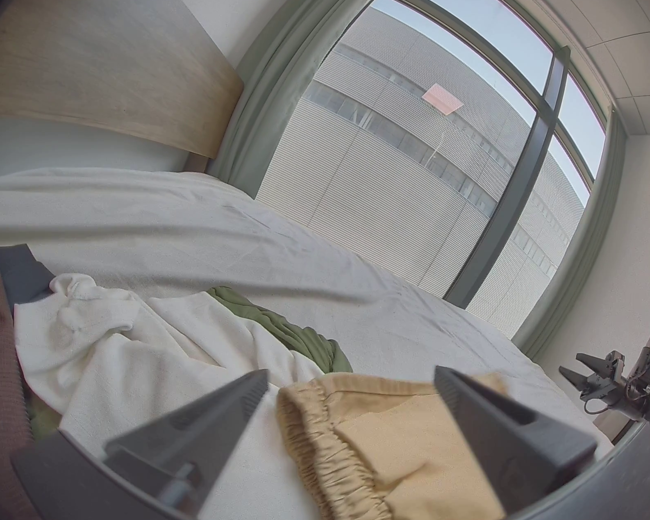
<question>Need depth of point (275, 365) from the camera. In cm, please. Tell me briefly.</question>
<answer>The z-distance from the camera to point (275, 365) is 14.8 cm.</answer>
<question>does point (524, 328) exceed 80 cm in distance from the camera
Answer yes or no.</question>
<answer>yes</answer>
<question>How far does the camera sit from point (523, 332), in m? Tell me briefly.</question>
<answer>The camera sees point (523, 332) at a depth of 1.168 m.</answer>
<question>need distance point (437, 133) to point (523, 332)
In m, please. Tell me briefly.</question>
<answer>The actual distance between point (437, 133) and point (523, 332) is close to 1.588 m.</answer>
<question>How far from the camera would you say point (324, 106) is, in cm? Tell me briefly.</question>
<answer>Relative to the camera, point (324, 106) sits at a depth of 99.9 cm.</answer>
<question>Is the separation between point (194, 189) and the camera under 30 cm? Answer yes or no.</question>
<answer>no</answer>
